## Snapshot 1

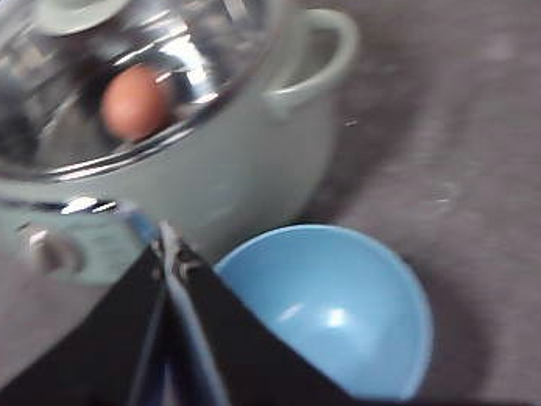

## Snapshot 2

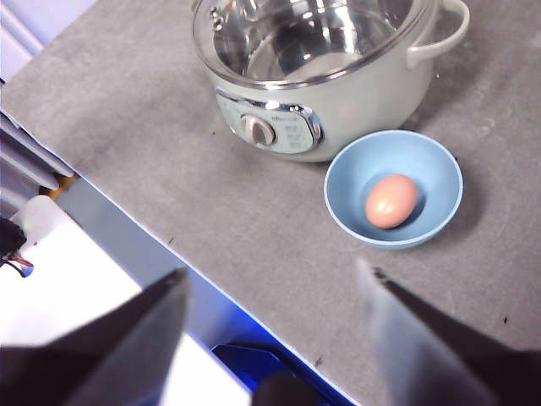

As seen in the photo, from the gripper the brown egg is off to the right.
